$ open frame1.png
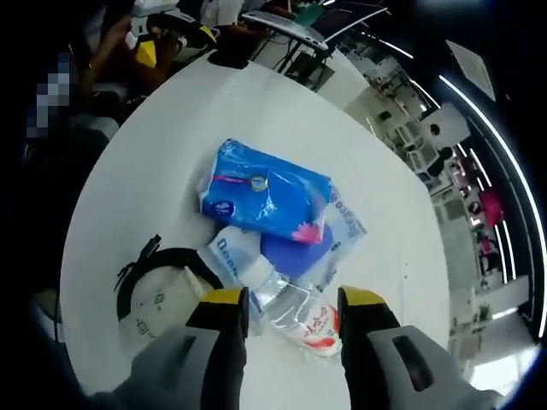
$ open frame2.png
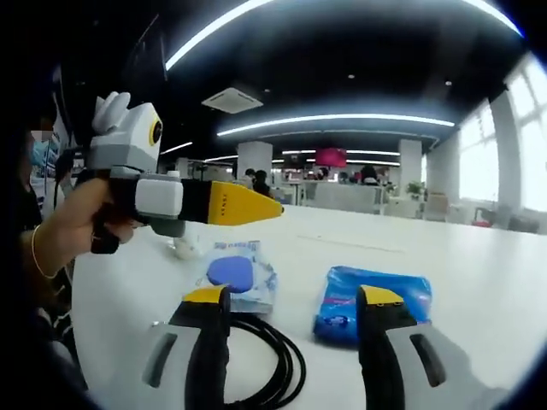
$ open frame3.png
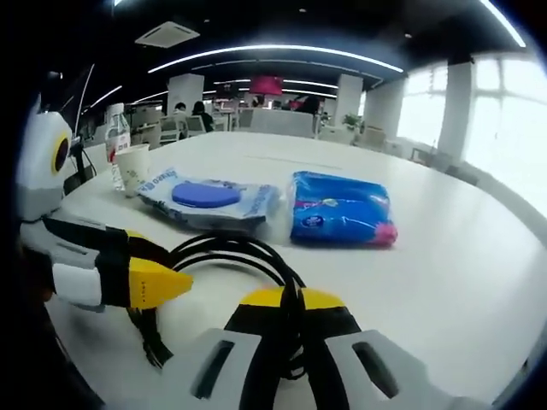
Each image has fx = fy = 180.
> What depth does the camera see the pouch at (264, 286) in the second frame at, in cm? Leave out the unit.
23.5
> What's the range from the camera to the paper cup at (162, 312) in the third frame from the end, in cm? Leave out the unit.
11.7
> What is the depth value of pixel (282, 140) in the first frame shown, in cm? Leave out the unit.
29.9
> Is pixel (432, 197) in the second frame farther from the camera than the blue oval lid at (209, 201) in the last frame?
Yes.
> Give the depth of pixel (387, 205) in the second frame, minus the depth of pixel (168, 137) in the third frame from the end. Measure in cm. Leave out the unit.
252.9
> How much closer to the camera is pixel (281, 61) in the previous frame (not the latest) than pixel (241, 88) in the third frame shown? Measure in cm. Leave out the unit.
101.7
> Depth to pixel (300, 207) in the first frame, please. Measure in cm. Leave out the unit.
18.8
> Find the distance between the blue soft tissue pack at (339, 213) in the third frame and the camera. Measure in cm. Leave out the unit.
19.7
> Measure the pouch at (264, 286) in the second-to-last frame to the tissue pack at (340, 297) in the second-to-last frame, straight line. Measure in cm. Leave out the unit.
10.9
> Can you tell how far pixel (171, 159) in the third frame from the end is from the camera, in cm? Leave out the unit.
18.1
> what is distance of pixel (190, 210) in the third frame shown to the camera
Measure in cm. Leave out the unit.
18.9
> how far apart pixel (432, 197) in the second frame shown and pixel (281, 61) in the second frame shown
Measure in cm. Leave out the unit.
321.0
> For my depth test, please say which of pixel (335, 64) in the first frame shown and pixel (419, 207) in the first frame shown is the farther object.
pixel (335, 64) in the first frame shown
